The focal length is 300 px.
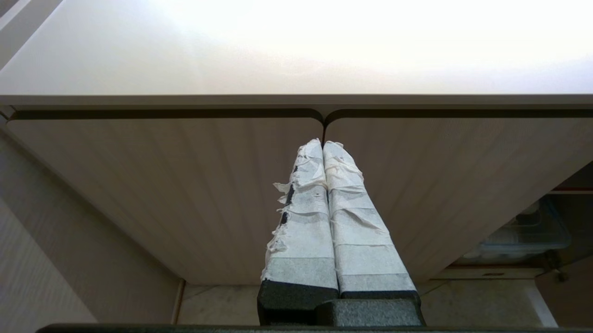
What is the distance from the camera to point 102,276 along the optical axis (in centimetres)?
67.3

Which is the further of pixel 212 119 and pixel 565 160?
pixel 565 160

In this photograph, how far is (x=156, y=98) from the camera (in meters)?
0.353

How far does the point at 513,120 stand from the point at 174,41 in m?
0.456

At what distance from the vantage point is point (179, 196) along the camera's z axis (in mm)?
545

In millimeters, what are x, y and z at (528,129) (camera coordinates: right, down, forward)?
(306, -55, 392)

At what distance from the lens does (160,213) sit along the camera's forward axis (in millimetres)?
605

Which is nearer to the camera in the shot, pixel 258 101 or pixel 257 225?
pixel 258 101

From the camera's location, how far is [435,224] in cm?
64.5

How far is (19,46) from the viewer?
0.404 m

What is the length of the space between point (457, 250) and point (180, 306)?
3.035 ft

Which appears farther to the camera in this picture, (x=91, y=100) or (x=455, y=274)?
(x=455, y=274)

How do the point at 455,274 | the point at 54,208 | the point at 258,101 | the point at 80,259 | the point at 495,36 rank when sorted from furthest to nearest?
the point at 455,274 > the point at 80,259 > the point at 54,208 > the point at 495,36 > the point at 258,101

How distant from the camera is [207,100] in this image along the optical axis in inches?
13.91

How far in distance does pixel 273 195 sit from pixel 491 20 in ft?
1.442

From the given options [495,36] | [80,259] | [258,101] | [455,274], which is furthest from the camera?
[455,274]

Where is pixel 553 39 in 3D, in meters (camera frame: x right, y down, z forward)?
(0.364, -0.186, 0.419)

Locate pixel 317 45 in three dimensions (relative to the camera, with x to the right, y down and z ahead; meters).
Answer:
(0.028, -0.168, 0.402)

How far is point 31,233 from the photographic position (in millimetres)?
502

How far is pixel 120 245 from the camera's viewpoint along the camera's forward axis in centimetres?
73.6

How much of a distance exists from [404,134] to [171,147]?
323 millimetres

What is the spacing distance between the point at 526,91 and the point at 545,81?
0.039 m

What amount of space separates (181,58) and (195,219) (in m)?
0.348
